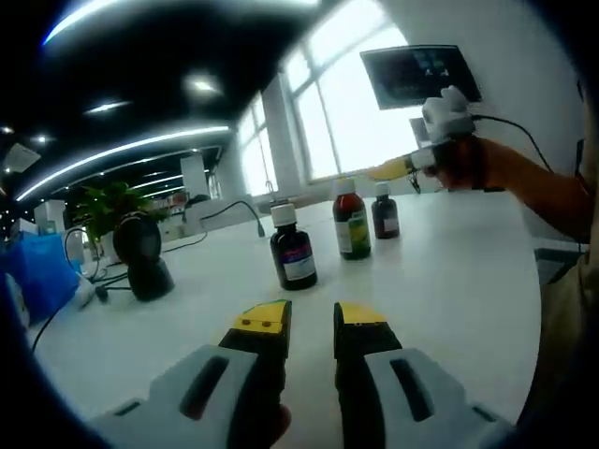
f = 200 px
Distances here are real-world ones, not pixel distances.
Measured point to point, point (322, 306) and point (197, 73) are 305.4 centimetres apart.
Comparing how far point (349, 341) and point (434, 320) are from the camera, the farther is point (434, 320).
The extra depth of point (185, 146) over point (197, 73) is 164.1 centimetres.
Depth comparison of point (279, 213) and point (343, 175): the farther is point (343, 175).
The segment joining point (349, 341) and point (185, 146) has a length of 456.7 centimetres.
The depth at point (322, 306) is 18.2 centimetres.
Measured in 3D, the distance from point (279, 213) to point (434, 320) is 18.6 centimetres.
